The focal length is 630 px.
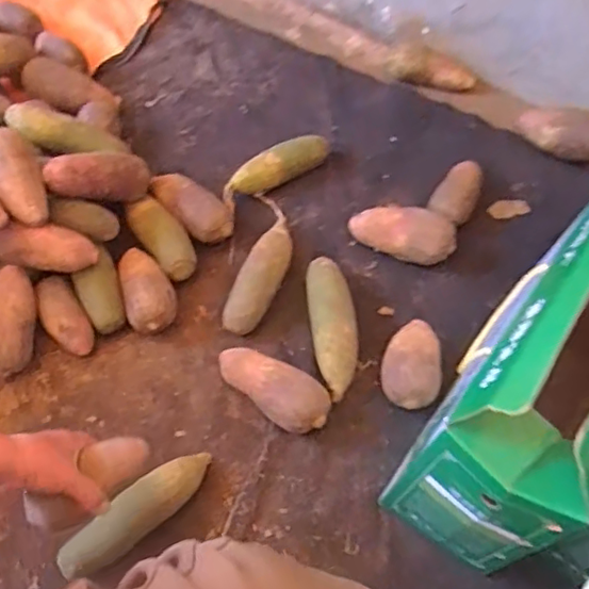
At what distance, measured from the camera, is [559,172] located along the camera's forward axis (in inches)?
41.96

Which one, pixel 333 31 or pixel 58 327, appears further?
pixel 333 31

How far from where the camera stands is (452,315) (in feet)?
3.043

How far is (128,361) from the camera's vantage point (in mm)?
833

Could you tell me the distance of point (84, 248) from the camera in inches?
31.31

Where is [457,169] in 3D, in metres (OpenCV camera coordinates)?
(0.245, -0.189, 1.013)

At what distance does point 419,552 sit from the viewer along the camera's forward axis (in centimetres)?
75.8

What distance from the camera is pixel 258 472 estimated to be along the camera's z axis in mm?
770

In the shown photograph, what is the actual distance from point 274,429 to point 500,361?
1.088ft

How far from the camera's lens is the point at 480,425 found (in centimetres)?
57.0

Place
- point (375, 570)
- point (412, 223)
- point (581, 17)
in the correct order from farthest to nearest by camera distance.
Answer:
point (581, 17)
point (412, 223)
point (375, 570)

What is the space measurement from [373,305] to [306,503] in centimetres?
30.7

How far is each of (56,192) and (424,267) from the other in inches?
20.83

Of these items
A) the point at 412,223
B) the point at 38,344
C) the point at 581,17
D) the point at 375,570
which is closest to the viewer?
the point at 375,570

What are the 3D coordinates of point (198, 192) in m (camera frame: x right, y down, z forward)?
(-0.147, -0.153, 0.946)

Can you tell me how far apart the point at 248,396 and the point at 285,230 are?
0.271 m

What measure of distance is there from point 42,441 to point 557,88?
1.007m

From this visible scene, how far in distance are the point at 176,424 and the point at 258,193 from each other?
15.60 inches

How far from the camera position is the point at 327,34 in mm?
1217

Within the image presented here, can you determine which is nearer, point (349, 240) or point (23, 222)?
point (23, 222)

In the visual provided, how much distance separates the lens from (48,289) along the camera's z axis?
2.666 feet

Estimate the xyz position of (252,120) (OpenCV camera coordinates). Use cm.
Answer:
(-7.5, -29.8, 109.9)

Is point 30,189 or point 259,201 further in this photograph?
point 259,201
